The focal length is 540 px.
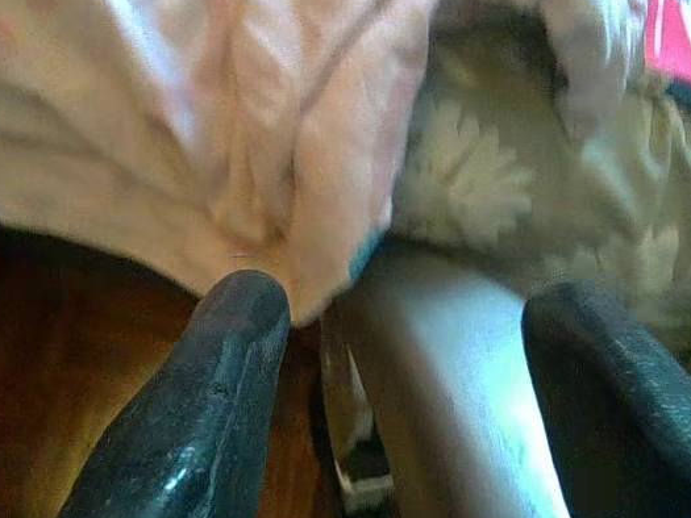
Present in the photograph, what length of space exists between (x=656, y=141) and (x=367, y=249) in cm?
16.6

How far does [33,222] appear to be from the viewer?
11.03 inches

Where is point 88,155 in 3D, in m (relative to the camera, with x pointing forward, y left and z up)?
(0.250, 0.117, 0.047)

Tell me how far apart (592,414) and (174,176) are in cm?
21.1

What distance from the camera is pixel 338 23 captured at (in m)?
0.187

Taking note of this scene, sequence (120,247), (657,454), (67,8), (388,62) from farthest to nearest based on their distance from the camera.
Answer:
(120,247) → (67,8) → (388,62) → (657,454)

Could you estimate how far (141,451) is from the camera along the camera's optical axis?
0.058 metres

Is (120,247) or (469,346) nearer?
(469,346)

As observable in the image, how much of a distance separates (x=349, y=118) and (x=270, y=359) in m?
0.122

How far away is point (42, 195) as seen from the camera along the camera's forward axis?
268mm

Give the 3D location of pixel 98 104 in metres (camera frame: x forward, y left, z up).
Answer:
(0.228, 0.103, 0.064)

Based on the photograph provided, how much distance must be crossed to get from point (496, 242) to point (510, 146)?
0.184ft

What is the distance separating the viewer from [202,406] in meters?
0.062

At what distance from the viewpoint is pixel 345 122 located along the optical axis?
0.611 feet

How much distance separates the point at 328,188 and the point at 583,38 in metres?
0.108

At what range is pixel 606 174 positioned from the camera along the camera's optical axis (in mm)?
261

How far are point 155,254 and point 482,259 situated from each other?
0.183 metres

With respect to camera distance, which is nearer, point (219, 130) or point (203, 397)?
point (203, 397)

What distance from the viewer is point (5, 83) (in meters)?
0.225

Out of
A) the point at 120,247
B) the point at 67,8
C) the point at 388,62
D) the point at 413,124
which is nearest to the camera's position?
the point at 388,62

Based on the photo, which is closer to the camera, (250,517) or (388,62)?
(250,517)

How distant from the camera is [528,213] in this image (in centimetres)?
27.2

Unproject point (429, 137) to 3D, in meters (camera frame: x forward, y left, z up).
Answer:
(0.255, -0.040, 0.058)
